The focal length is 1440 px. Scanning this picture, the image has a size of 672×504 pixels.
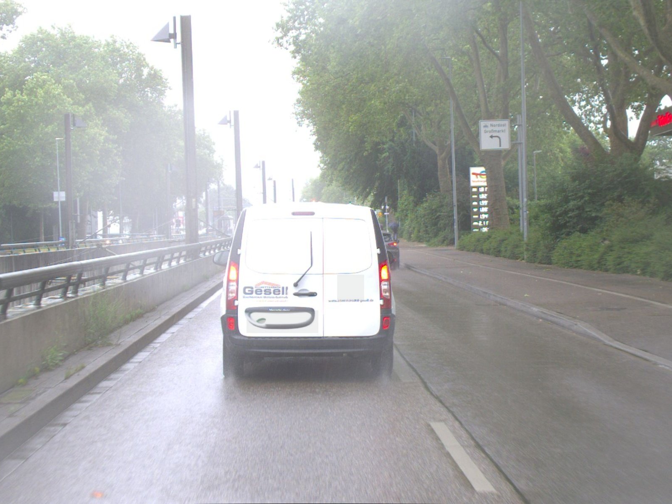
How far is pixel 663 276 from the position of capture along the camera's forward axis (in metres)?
33.9

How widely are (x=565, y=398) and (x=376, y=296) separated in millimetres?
1997

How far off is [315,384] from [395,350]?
82cm

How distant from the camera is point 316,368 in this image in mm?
13645

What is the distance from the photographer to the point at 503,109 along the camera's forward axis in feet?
232

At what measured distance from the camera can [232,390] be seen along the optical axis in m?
13.6

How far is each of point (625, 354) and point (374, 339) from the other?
5.19 metres

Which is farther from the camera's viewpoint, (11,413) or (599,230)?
(599,230)

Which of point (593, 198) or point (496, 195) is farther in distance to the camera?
point (496, 195)

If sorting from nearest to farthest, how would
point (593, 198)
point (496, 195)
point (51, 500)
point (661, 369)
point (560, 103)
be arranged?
point (51, 500) → point (661, 369) → point (593, 198) → point (560, 103) → point (496, 195)

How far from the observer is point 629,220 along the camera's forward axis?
41820mm

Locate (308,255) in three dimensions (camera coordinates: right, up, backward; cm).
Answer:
(-26, -4, -1362)

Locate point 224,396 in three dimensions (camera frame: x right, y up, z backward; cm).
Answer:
(-103, -132, -1325)

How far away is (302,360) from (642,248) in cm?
2364

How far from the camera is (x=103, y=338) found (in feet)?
55.0

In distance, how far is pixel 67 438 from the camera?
10.7 metres

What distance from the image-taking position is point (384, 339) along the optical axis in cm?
1367

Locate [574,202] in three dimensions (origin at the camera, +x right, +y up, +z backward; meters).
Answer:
(7.61, 1.56, -45.97)

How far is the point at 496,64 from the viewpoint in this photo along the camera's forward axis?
3068 inches

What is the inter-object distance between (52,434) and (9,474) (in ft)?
5.66

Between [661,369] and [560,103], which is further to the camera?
[560,103]

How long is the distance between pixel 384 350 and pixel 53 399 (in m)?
3.17

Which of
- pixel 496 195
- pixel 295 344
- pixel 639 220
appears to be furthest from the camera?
pixel 496 195
